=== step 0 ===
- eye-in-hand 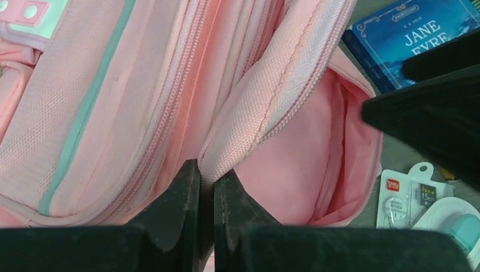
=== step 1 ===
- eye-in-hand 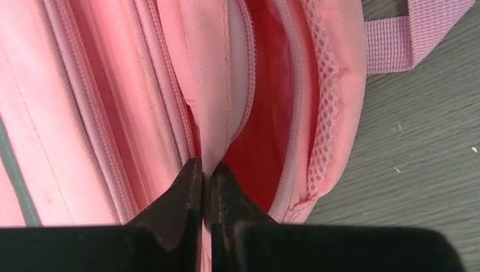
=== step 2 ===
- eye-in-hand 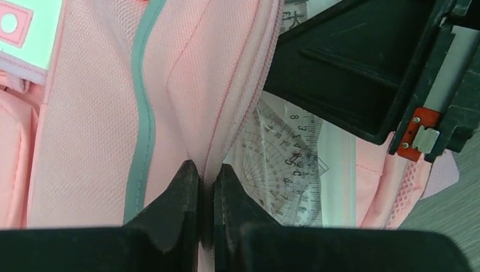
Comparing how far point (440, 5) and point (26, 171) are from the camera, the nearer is point (440, 5).
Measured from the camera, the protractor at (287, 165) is 0.218 meters away.
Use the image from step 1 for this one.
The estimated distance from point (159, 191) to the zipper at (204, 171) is 0.030 meters.
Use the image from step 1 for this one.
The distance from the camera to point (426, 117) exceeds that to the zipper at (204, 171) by 0.054 meters.
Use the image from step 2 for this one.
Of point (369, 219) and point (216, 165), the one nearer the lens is point (216, 165).
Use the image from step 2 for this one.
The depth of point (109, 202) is 0.207 meters.
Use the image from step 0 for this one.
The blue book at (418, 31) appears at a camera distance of 0.443 meters.
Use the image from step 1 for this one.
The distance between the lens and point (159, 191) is 0.145 meters.
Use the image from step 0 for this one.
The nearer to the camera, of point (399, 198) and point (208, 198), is point (208, 198).
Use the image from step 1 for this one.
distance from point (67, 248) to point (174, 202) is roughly 0.064 meters
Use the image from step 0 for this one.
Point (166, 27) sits 0.163 meters from the camera.
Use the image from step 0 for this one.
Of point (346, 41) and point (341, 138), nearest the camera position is point (341, 138).
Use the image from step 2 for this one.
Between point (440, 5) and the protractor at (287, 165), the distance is 0.117 meters.
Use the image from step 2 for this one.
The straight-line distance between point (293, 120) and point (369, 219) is 0.085 meters.
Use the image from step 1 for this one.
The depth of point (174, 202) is 0.096 meters.
